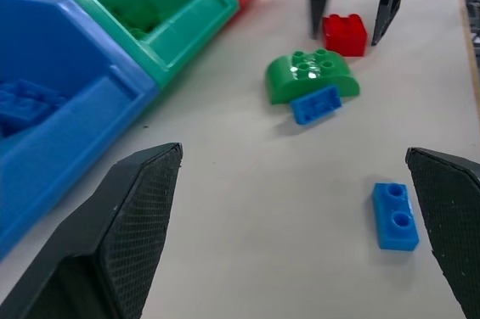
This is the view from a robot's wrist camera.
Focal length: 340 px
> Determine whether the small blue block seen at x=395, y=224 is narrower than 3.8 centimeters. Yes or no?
Yes
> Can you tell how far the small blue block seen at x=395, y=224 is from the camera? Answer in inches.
5.9 inches
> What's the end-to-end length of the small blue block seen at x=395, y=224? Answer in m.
0.032 meters
